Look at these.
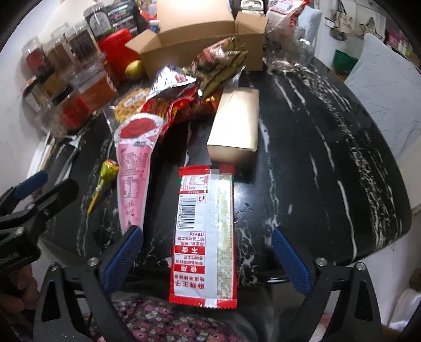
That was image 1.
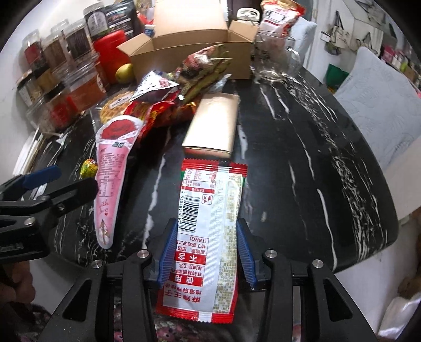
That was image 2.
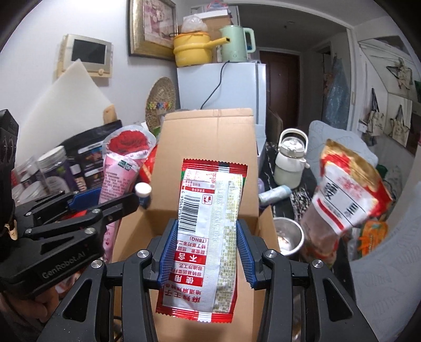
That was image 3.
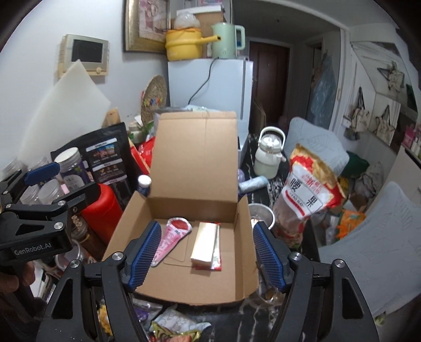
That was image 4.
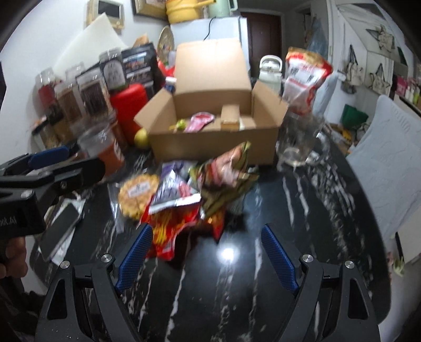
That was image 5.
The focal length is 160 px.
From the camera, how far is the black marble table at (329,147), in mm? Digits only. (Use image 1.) 165
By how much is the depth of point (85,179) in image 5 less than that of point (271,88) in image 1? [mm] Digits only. 145
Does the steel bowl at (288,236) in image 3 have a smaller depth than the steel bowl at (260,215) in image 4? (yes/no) Yes.
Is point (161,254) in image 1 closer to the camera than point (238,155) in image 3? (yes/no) Yes.
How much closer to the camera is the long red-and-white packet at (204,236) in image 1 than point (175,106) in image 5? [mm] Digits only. 318
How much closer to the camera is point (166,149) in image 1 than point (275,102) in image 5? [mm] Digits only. 76
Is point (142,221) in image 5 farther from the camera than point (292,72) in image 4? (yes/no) No.
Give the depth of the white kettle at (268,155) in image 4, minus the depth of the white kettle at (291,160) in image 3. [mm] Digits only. 96
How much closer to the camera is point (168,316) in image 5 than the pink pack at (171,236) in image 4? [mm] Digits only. 250
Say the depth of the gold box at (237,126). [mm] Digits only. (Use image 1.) 149
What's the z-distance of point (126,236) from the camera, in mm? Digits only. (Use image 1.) 92
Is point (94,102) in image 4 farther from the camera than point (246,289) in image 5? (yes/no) Yes.
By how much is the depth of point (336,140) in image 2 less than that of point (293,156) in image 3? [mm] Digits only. 244
